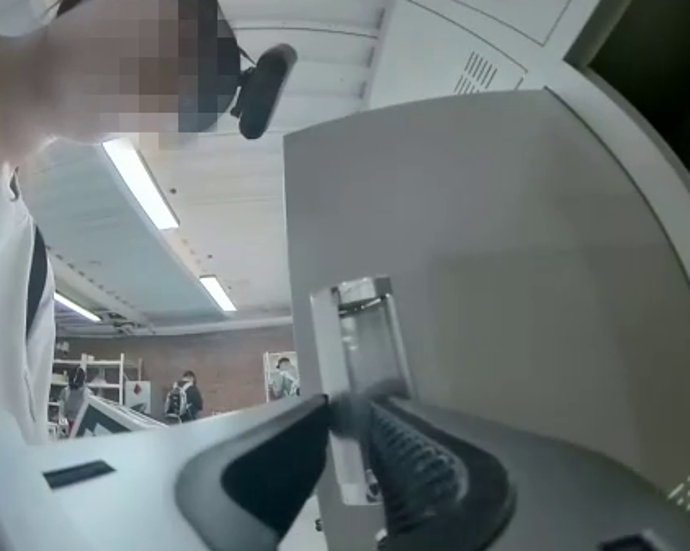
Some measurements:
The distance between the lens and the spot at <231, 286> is 377.3 centimeters.
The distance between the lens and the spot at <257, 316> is 456.5 centimeters.
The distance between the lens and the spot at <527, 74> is 17.4 centimeters.
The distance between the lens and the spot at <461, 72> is 26.4 centimeters.
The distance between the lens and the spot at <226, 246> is 282.5 centimeters.
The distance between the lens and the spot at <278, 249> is 308.0 centimeters.
